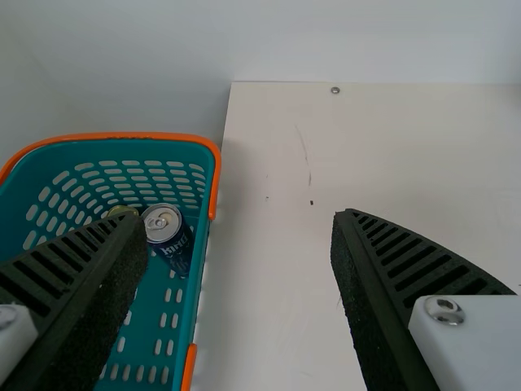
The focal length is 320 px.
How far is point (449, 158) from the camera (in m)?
0.434
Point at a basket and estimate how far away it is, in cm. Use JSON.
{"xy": [62, 183], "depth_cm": 45.0}
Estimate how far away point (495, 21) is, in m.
0.415
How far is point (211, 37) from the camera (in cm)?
46.0
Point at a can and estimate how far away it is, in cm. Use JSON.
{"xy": [168, 234], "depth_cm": 38.4}
